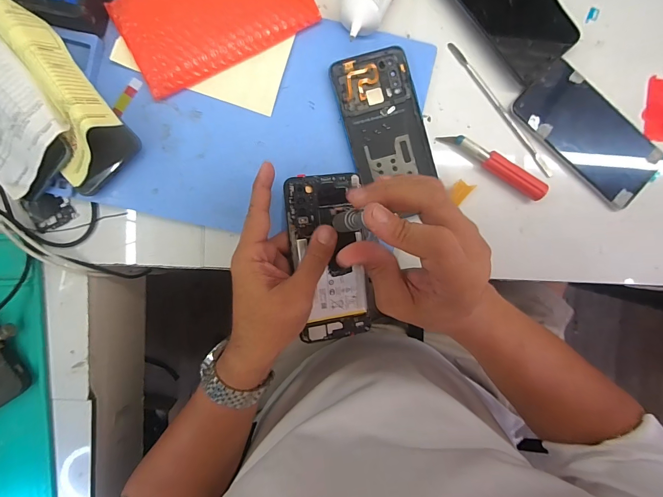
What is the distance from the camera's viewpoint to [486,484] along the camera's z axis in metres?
0.259

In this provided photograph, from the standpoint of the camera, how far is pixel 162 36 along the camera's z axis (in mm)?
313

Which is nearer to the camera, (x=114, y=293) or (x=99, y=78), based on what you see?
(x=99, y=78)

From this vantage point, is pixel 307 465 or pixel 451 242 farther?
pixel 307 465

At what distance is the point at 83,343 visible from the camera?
0.346 metres

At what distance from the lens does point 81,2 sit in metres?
0.295

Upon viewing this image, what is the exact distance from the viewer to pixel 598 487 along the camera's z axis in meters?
0.285

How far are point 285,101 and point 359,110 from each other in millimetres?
73

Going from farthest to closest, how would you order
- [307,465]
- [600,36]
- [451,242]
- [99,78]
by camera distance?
[600,36] → [99,78] → [307,465] → [451,242]

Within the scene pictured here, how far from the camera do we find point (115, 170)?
0.322 m

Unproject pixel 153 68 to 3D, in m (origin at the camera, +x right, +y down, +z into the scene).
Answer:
(-0.164, -0.166, 0.317)

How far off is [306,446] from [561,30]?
45.8 centimetres

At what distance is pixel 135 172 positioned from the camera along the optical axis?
32.7cm

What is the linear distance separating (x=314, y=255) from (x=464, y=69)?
0.812 ft

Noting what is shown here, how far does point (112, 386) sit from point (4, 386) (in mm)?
91

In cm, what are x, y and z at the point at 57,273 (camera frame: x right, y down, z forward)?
(-26.9, 2.4, 33.8)

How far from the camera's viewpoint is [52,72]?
0.268 metres

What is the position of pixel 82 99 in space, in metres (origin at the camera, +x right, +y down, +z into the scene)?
(-0.197, -0.118, 0.272)

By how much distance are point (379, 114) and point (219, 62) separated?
0.525 feet

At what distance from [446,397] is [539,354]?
0.103 metres

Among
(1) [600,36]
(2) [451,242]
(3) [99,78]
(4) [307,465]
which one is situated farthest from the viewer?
(1) [600,36]

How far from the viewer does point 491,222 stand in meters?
0.359

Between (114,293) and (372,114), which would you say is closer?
(372,114)
